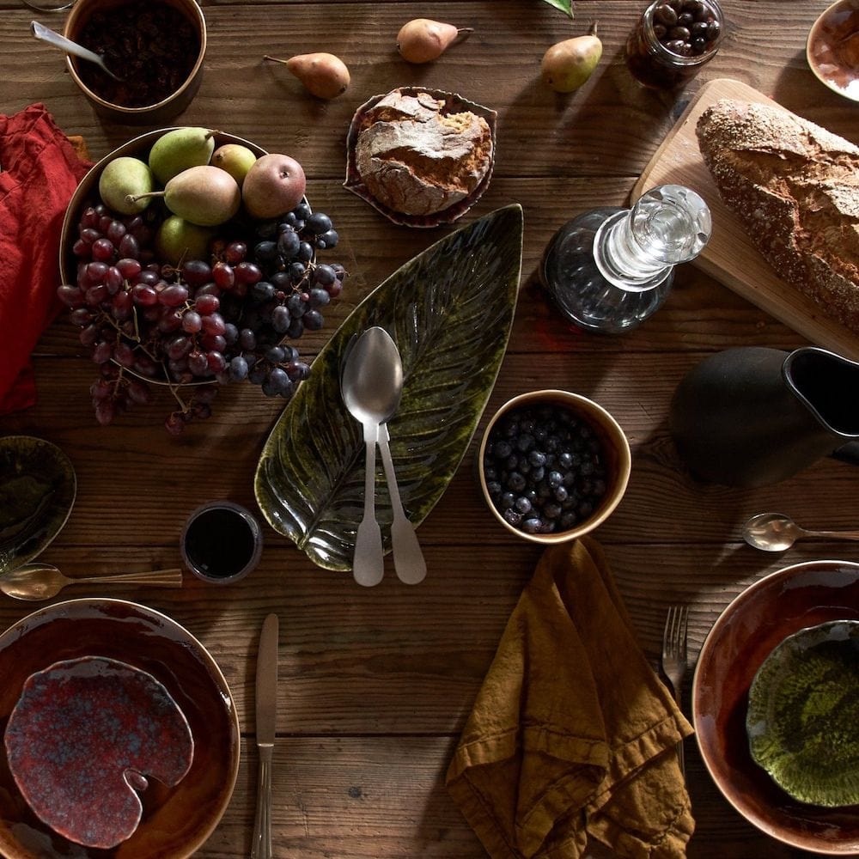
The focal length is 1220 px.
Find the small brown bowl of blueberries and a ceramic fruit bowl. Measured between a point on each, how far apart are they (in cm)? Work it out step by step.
Small brown bowl of blueberries: pixel (553, 466), depth ~ 107.5 cm
Ceramic fruit bowl: pixel (192, 282), depth ~ 98.4 cm
Difference across the image ~ 33.7 cm
Depth difference = 107.5 - 98.4 = 9.1 cm
Distance = sqrt(difference across the image**2 + depth difference**2) = sqrt(33.7**2 + 9.1**2) = 34.9 cm
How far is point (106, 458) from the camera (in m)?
1.09
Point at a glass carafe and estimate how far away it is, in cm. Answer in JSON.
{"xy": [624, 257], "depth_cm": 103.2}
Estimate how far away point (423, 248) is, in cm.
112.1
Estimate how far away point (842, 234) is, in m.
1.05
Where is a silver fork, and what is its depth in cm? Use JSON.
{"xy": [676, 657], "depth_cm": 109.9}
